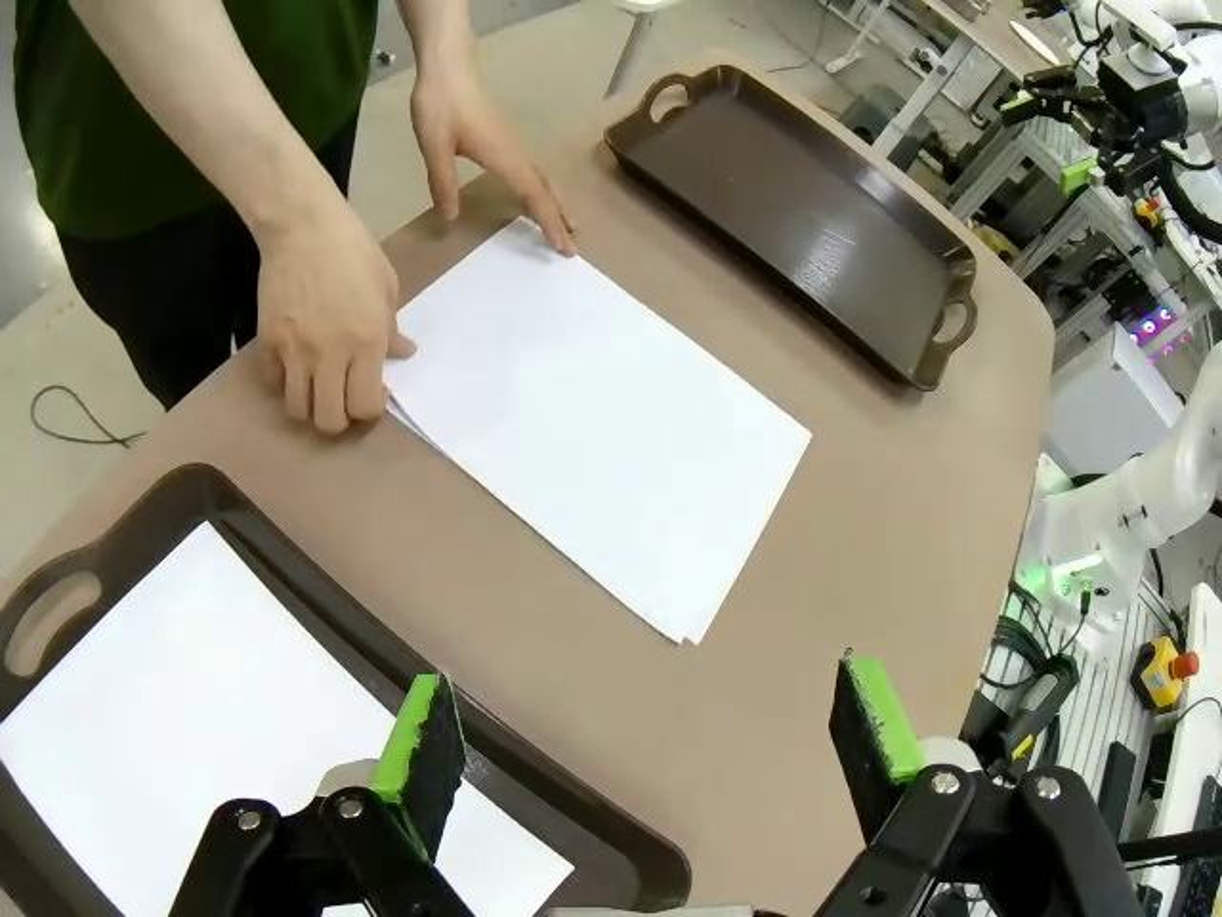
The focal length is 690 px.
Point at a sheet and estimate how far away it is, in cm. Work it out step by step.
Position in the image: (631, 447)
Endpoints: (426, 291), (753, 546)
Size in the image = √((753 − 426)² + (546 − 291)²) = 415 px
Actual size ≈ 30.2 cm
Distance = focal length × actual size ÷ size in the image = 690 × 30.2 ÷ 415 = 50.2 cm
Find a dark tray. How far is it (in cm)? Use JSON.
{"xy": [625, 868], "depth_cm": 36.1}
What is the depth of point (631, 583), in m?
0.444
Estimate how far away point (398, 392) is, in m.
0.446
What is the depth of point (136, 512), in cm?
33.1
